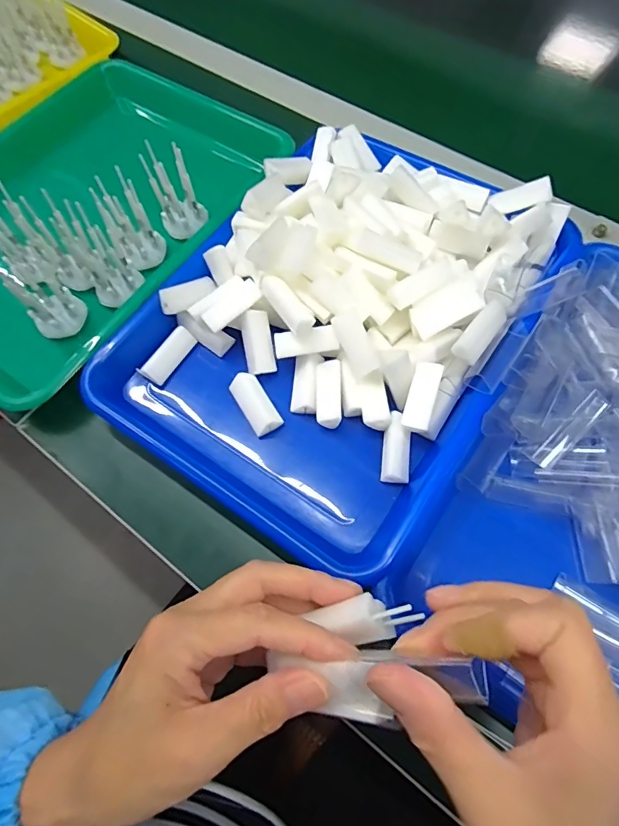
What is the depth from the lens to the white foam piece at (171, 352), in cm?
35.2
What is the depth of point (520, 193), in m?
0.36
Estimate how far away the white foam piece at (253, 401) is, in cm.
33.4
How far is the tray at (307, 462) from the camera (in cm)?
34.6
